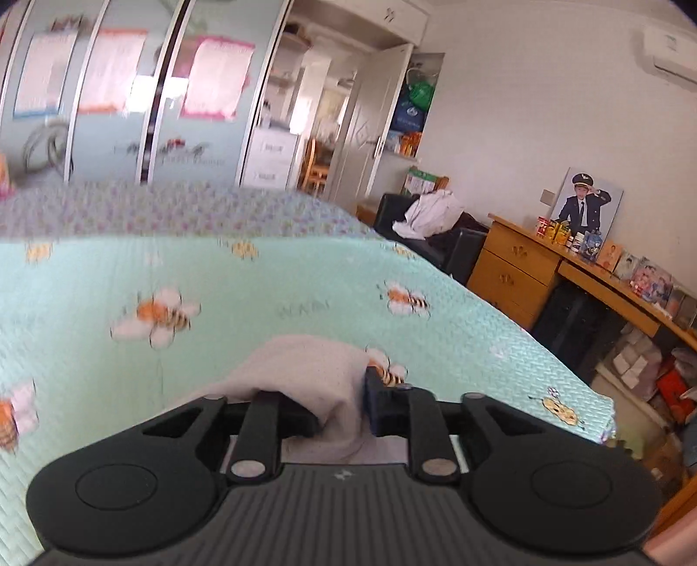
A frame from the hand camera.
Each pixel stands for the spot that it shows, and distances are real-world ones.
Point (116, 196) and point (563, 97) are 2.48 m apart.
Relative to the camera, point (510, 141) sits at a depth of 1.79 m.
The camera depth at point (563, 97) is 1.40 m.
Looking through the camera, point (150, 115) is about 1.67 m away.
Of point (196, 100) and point (116, 196), the one farther from the camera is point (196, 100).
The image puts point (238, 111) at a depth of 1.97 m.
